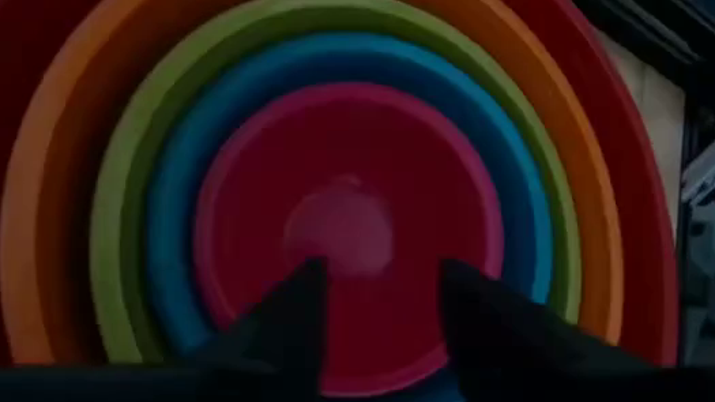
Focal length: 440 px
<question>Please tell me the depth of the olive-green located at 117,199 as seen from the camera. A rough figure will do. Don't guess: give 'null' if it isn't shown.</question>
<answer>approx. 12 cm</answer>
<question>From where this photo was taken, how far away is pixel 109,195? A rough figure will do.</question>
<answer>approx. 12 cm</answer>
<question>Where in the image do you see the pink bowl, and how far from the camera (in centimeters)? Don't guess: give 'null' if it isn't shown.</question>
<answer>349,226, 17 cm</answer>
